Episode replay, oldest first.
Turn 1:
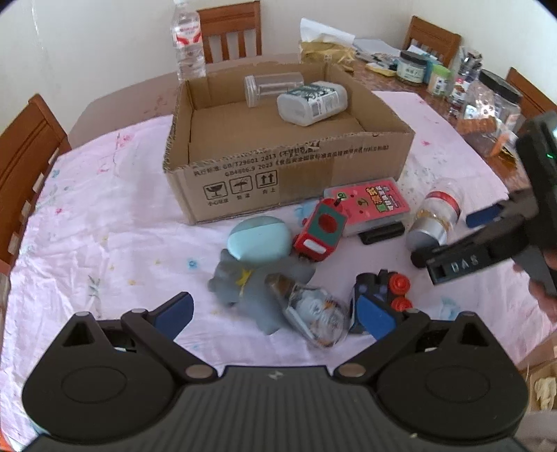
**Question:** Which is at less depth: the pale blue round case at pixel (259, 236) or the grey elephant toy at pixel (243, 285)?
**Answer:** The grey elephant toy.

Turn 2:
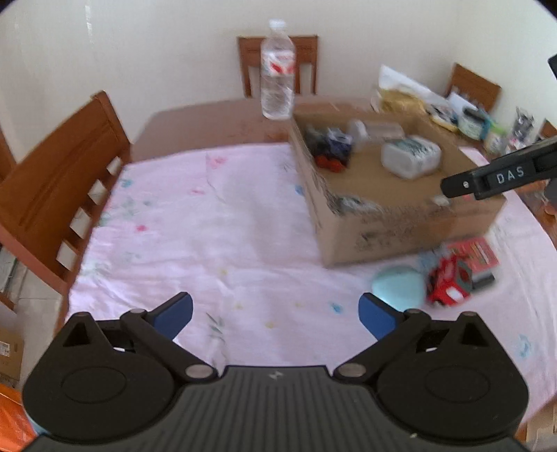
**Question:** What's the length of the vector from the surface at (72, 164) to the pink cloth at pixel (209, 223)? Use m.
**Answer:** Around 0.322 meters.

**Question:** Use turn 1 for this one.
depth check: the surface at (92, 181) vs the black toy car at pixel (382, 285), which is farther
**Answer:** The surface at (92, 181), by depth.

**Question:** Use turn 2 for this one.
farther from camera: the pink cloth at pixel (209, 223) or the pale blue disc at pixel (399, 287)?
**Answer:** The pink cloth, it's more distant.

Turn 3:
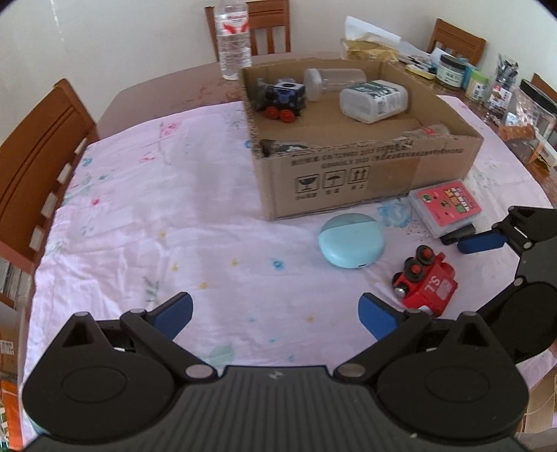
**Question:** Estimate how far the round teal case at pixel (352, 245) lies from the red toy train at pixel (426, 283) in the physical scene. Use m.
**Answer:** Around 0.069 meters.

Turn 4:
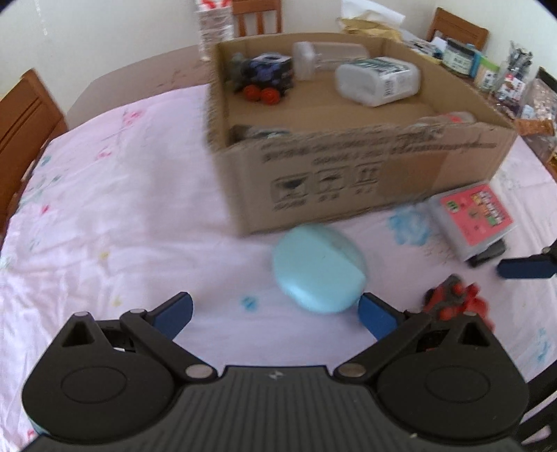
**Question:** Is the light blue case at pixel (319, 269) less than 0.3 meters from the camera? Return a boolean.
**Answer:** true

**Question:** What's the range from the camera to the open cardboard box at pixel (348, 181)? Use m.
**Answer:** Around 0.149 meters.

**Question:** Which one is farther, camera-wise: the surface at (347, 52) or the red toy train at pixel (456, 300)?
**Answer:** The surface at (347, 52) is further.

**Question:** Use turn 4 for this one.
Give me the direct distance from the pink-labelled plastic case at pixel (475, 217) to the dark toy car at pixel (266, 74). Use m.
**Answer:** Approximately 0.228 meters.

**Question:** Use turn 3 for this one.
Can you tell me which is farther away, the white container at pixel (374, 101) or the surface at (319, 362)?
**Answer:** The white container at pixel (374, 101) is further.

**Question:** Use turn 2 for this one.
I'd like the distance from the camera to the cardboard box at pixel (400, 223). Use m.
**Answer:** Roughly 0.226 meters.

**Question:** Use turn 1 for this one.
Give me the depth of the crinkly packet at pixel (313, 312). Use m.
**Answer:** It's 0.170 meters away.

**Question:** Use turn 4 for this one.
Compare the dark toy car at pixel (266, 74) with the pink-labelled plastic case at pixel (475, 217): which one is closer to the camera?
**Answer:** The pink-labelled plastic case is closest.

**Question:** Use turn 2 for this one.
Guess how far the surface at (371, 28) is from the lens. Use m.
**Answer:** Roughly 0.969 meters.

